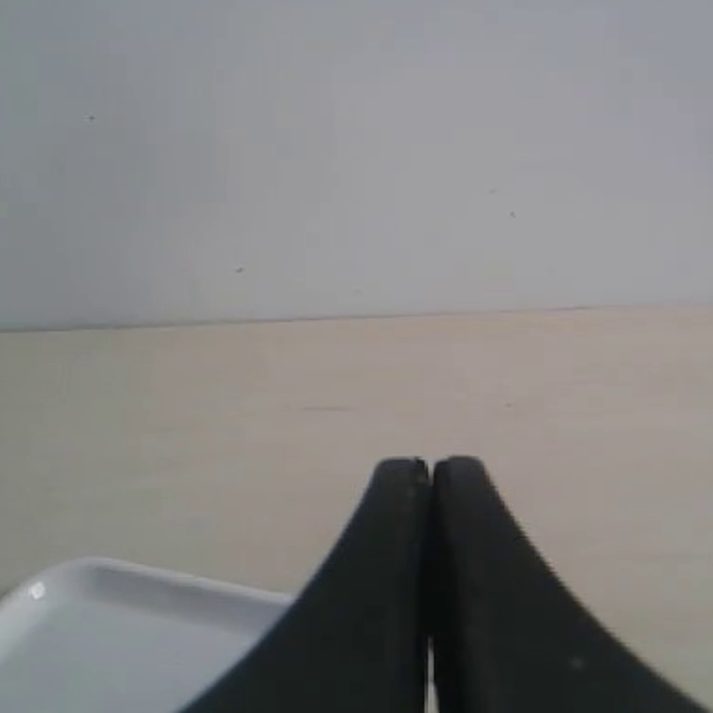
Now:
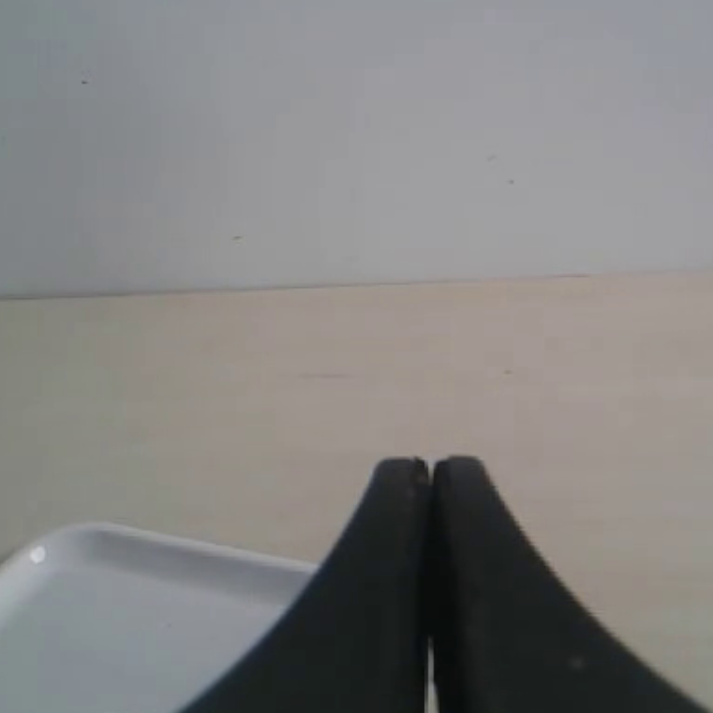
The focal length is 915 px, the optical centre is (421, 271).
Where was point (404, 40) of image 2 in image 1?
[408, 76]
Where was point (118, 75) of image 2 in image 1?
[124, 110]
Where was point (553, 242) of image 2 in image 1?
[555, 276]
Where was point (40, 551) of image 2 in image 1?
[39, 587]
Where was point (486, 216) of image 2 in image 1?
[488, 250]
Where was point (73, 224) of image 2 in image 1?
[77, 256]
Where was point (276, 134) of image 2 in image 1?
[280, 168]
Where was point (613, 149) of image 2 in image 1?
[614, 184]
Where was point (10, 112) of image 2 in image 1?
[17, 146]
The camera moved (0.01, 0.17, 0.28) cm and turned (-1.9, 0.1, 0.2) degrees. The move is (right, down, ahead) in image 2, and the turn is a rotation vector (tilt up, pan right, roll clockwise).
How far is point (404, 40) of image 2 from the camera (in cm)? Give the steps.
Match in image 1: (408, 76)
Lens distortion: small
With the camera's turn undone = (408, 76) rotated by (1.9, -0.1, -0.2) degrees = (406, 44)
Shift in y = 44 - 40 = 4 px, too small to triangulate
Estimated depth ≈ 63.3 cm
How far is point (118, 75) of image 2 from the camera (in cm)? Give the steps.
Match in image 1: (124, 110)
Lens distortion: small
With the camera's turn undone = (124, 110) rotated by (1.9, -0.1, -0.2) degrees = (120, 79)
Shift in y = 79 - 75 = 4 px, too small to triangulate
Estimated depth ≈ 63.6 cm
